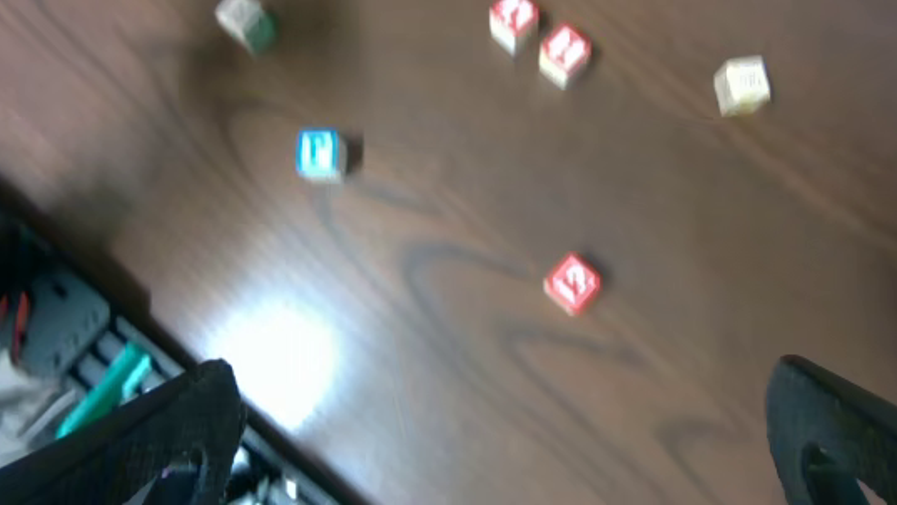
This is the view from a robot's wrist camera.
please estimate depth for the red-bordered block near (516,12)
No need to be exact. 44 centimeters
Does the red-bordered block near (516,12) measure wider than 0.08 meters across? no
